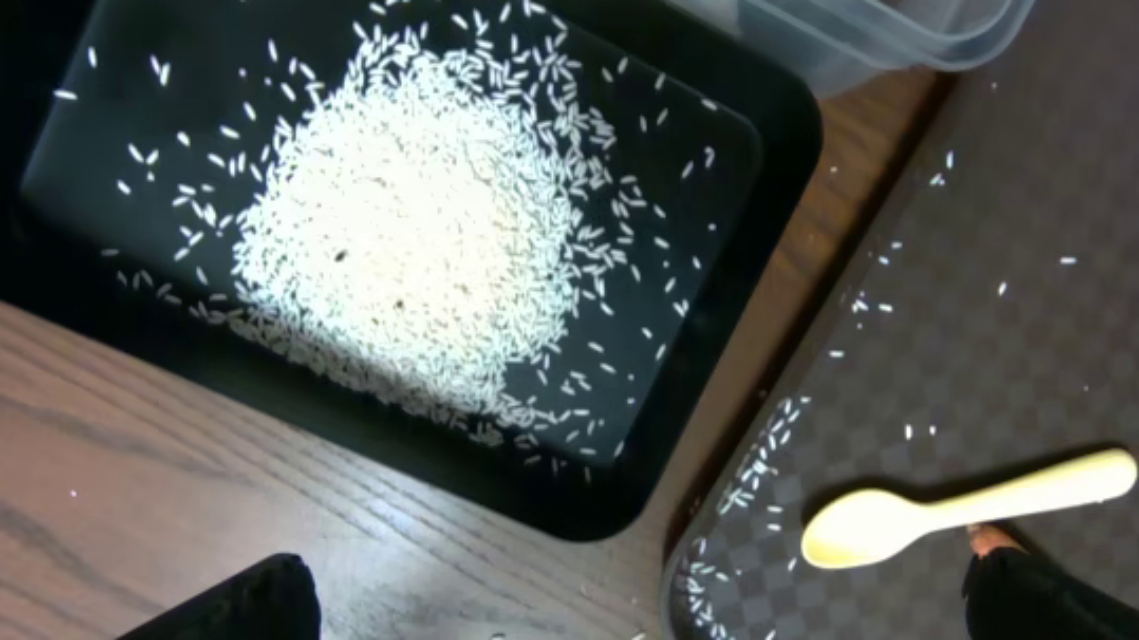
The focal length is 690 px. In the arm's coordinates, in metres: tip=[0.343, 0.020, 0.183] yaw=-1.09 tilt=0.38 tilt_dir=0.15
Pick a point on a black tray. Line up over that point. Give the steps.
Black tray: at (28, 258)
Spot straight below the gripper: (575, 382)
Gap right in the picture: about -0.200 m
Gap up in the picture: about 0.048 m
Picture right, in the arm's axes = (cos(yaw), sin(yaw)) = (cos(-1.09), sin(-1.09)) = (0.462, -0.887)
Picture up, in the arm's axes = (-sin(yaw), cos(yaw)) = (0.887, 0.462)
Move = gap right * picture right + gap up * picture up = -0.200 * (0.462, -0.887) + 0.048 * (0.887, 0.462) = (-0.050, 0.200) m
Target = tip + move = (0.343, 0.020) + (-0.050, 0.200) = (0.293, 0.220) m
Distance to move = sqrt((-0.050)^2 + 0.200^2) = 0.206 m
Lined up to begin with (within 0.02 m)? 0.206 >= 0.02, so no
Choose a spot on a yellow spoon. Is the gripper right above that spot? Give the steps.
Yellow spoon: at (869, 524)
Spot straight below the gripper: (575, 382)
Gap right in the picture: about 0.128 m
Gap up in the picture: about -0.064 m
Picture right, in the arm's axes = (cos(yaw), sin(yaw)) = (cos(-1.09), sin(-1.09)) = (0.462, -0.887)
Picture up, in the arm's axes = (-sin(yaw), cos(yaw)) = (0.887, 0.462)
Move = gap right * picture right + gap up * picture up = 0.128 * (0.462, -0.887) + (-0.064) * (0.887, 0.462) = (0.002, -0.143) m
Target = tip + move = (0.343, 0.020) + (0.002, -0.143) = (0.345, -0.123) m
Distance to move = sqrt(0.002^2 + (-0.143)^2) = 0.143 m
Lined up (within 0.02 m)? 0.143 >= 0.02, so no
